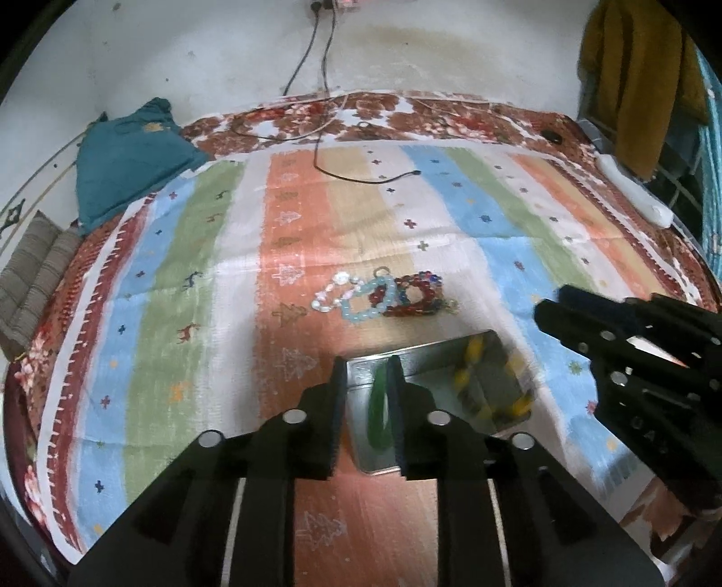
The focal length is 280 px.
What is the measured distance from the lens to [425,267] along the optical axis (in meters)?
0.366

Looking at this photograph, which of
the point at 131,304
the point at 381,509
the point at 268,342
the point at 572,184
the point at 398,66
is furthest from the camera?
the point at 398,66

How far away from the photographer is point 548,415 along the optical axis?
233 millimetres

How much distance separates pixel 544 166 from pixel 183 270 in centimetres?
94.5

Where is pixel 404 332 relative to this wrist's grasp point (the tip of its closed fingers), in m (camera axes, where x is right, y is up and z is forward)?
(0.044, -0.003, 0.175)

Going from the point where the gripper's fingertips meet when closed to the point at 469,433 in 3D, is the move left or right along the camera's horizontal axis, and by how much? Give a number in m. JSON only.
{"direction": "right", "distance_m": 0.030}

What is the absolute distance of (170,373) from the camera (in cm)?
25.3

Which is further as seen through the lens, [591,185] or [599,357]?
[591,185]

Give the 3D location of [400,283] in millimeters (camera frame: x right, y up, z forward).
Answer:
(44, 18, 349)

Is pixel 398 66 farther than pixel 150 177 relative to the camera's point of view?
Yes

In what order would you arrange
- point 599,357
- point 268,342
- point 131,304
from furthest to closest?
point 131,304 > point 268,342 > point 599,357

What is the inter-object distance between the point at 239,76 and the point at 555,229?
3.436 ft

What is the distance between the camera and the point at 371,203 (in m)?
0.455

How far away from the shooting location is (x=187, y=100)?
0.654m

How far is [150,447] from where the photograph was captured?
0.638 ft

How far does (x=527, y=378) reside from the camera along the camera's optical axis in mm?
262

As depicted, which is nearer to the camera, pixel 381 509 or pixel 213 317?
pixel 381 509

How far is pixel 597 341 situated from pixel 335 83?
1040 mm

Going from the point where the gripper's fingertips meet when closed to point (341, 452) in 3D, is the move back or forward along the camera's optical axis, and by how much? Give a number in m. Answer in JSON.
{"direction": "forward", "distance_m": 0.088}

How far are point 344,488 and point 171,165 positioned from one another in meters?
0.777

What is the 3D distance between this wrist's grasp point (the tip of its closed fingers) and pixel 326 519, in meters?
0.161

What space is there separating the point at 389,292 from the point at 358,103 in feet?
2.494

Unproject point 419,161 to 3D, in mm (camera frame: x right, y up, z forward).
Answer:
(122, 311, 571)

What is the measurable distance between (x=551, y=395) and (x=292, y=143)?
75.5cm

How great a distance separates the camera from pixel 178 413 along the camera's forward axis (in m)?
0.225

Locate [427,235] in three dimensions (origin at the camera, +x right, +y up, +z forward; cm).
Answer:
(9.3, 9.3, 40.4)

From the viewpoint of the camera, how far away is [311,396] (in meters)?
0.091
